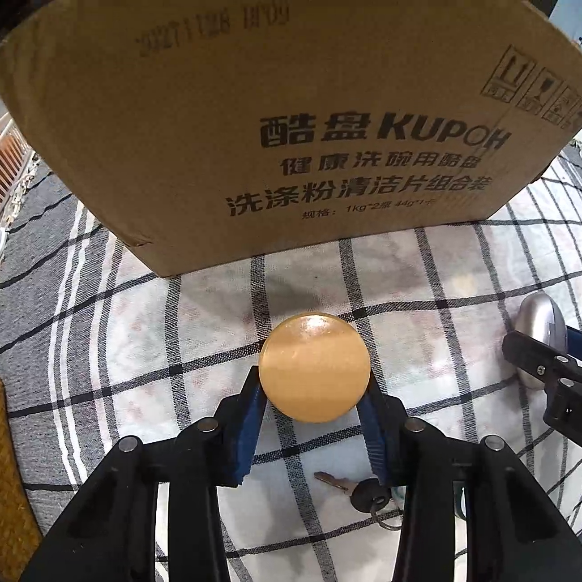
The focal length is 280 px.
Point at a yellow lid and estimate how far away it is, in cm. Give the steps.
Pixel: (314, 362)
Endpoints: (275, 328), (353, 406)
Apparent size = sqrt((353 - 275)**2 + (406 - 328)**2) = 110 px
Real size ~ 4.0 cm
Distance = focal length * real size / apparent size = 280 * 4.0 / 110 = 10.2 cm
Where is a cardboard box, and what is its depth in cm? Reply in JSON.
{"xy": [217, 132], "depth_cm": 6.2}
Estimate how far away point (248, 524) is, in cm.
11.1
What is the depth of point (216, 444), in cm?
7.3
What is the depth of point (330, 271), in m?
0.153
